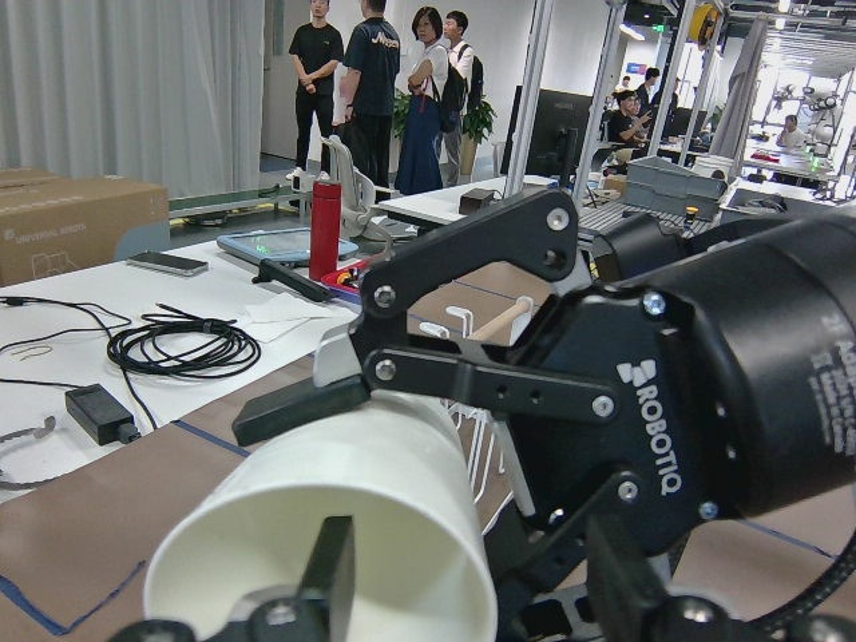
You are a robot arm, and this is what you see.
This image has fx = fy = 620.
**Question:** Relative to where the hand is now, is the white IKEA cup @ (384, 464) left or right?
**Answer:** The lateral correction needed for the white IKEA cup @ (384, 464) is to the left.

